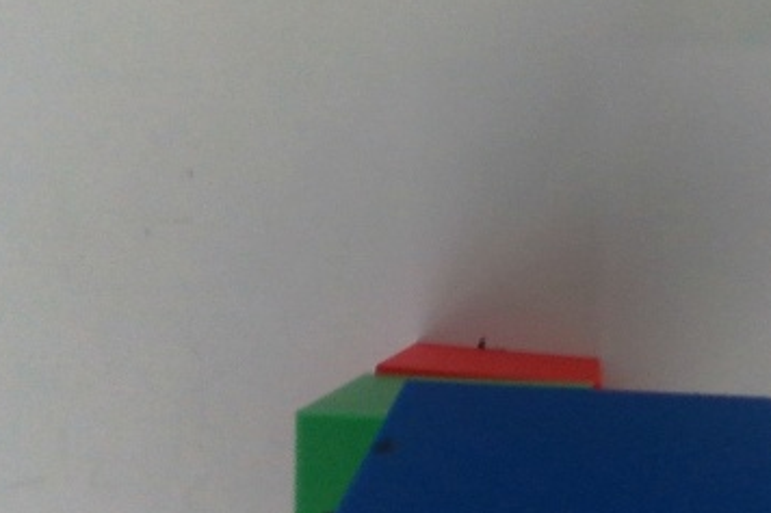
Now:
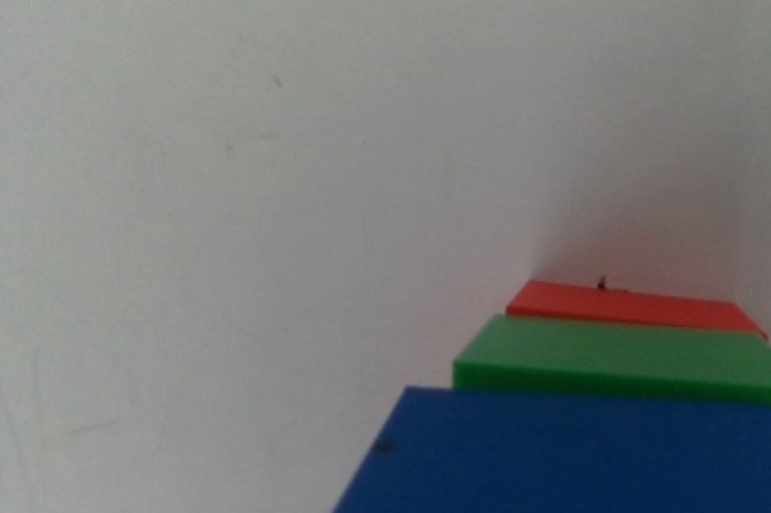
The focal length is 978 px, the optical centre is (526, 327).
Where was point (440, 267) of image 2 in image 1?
[338, 332]
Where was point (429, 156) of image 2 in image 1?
[326, 235]
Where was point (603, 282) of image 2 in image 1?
[482, 342]
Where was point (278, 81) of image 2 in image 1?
[190, 172]
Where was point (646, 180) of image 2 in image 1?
[516, 253]
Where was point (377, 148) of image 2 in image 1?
[280, 228]
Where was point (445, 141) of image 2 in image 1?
[339, 222]
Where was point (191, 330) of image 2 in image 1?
[116, 393]
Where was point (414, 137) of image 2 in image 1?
[312, 218]
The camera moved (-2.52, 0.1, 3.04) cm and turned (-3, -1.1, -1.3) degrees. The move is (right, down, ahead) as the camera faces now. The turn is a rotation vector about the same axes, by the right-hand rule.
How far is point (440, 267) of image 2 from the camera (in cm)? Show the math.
Match in image 1: (338, 332)
Lens distortion: small
With the camera's turn undone = (338, 332) rotated by (3, 1.1, 1.3) degrees = (358, 277)
Shift in x = 358 - 440 = -82 px
Pixels from centre = 358 - 526 = -168 px
Depth = (focal length × move right - pixels from centre × move ahead) / shift = (978 × (-2.52) - (-168) × 3.04) / (-82) = (-2464.56 - (-510.72)) / (-82) = -1953.84 / (-82) = 23.8 cm
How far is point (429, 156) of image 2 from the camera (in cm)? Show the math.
Match in image 1: (326, 235)
Lens distortion: small
With the camera's turn undone = (326, 235) rotated by (3, 1.1, 1.3) degrees = (347, 179)
Shift in x = 347 - 429 = -82 px
Pixels from centre = 347 - 526 = -179 px
Depth = (focal length × move right - pixels from centre × move ahead) / shift = (978 × (-2.52) - (-179) × 3.04) / (-82) = (-2464.56 - (-544.16)) / (-82) = -1920.4 / (-82) = 23.4 cm
